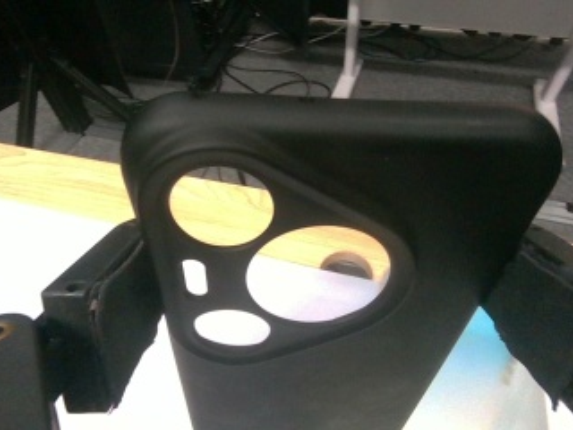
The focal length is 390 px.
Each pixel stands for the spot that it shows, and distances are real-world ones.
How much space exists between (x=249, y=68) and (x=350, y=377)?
177.3 cm

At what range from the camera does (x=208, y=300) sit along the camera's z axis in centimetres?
8.4

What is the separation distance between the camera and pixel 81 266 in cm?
7.4

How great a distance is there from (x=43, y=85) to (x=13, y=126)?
30.0 cm

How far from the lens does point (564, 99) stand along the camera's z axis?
148.6cm

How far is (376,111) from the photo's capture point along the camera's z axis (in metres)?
0.064

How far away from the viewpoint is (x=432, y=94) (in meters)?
1.544

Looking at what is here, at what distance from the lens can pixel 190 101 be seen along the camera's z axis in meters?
0.064

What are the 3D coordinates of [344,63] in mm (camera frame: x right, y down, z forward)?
(255, -666, 1710)

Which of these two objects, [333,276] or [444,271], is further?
[333,276]

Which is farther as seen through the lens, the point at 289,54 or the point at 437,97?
the point at 289,54

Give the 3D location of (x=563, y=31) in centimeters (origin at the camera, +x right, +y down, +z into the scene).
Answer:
(91.9, -61.0, 129.2)

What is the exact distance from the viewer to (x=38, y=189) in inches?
17.73

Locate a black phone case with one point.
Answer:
[351,269]

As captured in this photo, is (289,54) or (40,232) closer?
(40,232)

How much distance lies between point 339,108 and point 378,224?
23 mm

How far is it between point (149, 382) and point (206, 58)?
59.62 inches

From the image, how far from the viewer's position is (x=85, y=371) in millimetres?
71
